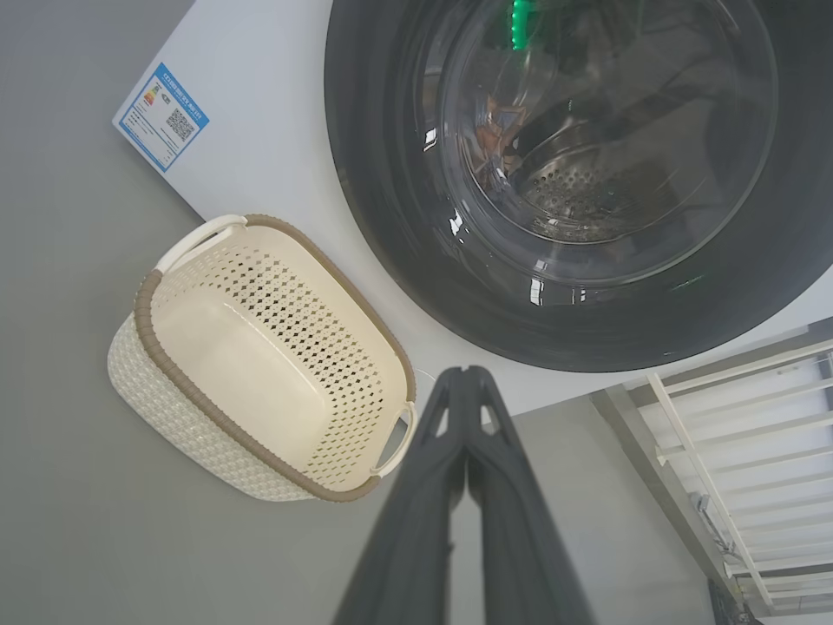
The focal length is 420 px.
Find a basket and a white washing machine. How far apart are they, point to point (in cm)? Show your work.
Basket: at (259, 367), depth ≈ 52.4 cm
White washing machine: at (356, 111), depth ≈ 37.4 cm
Difference in the image plane ≈ 30.1 cm
Depth difference = 52.4 − 37.4 = 15.0 cm
Distance = √(difference in the image plane² + depth difference²) = √(30.1² + 15.0²) = 33.6 cm
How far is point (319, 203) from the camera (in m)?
0.467
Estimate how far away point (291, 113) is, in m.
0.413
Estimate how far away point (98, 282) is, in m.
0.410
